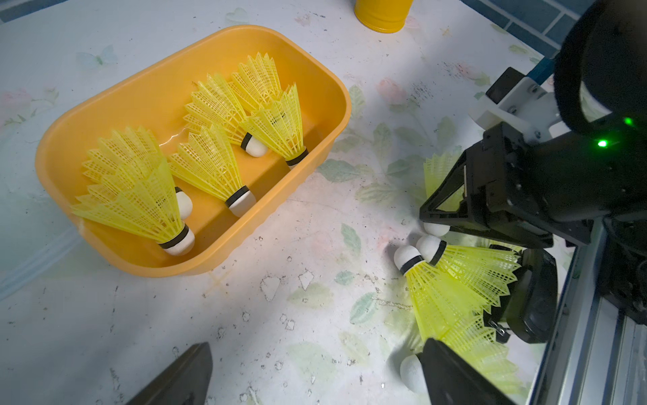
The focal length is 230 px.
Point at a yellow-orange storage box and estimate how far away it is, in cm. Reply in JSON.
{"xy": [196, 267], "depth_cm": 15.8}
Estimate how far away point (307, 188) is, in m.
0.256
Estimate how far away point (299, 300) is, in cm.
21.5
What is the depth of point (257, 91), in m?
0.243
